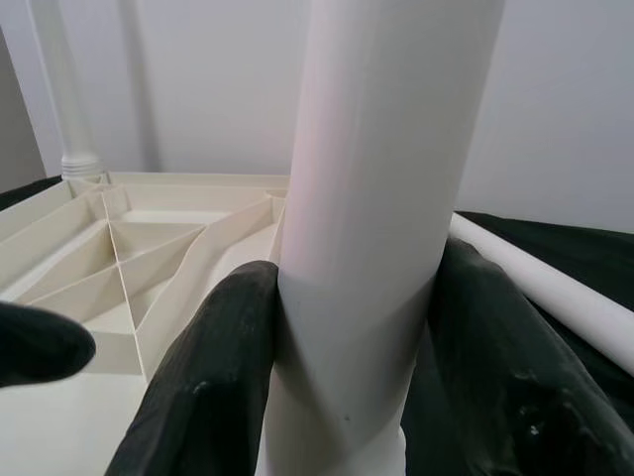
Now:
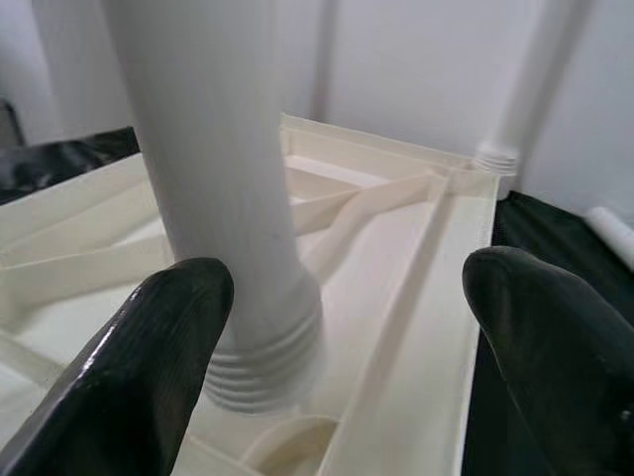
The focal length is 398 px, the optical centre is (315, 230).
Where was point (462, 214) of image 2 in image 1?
hidden
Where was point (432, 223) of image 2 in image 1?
[280, 241]
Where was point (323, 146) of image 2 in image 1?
[161, 194]
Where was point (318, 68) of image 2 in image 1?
[141, 121]
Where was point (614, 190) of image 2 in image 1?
hidden
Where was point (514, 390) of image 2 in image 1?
on the gripper
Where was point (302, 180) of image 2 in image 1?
[142, 232]
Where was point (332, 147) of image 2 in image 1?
[171, 193]
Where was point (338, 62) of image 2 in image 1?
[159, 112]
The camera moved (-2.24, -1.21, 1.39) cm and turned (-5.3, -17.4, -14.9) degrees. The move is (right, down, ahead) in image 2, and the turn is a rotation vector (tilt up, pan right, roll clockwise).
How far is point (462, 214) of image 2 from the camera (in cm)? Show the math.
In image 1: hidden, so can't triangulate
Depth ≈ 38.2 cm
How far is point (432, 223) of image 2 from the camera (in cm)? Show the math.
In image 1: (280, 241)
Lens distortion: small
Corrected for the turn = (280, 241) rotated by (5.3, 17.4, 14.9) degrees = (404, 211)
Disparity in x = 404 − 432 = -28 px
Pixels from centre = 404 − 315 = 89 px
Depth = (focal length × move right − pixels from centre × move ahead) ÷ disparity = (398 × (-2.24) − 89 × 1.39) ÷ (-28) = (-891.52 − 123.71) ÷ (-28) = -1015.23 ÷ (-28) = 36.3 cm
